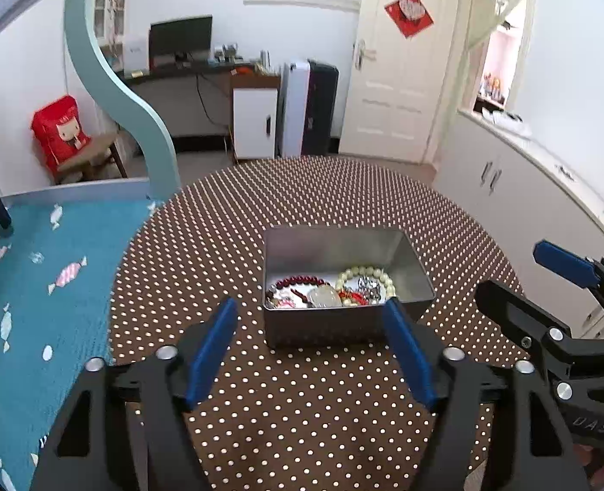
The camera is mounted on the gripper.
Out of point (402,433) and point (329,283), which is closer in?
point (402,433)
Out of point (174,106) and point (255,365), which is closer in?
point (255,365)
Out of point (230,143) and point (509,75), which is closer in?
point (230,143)
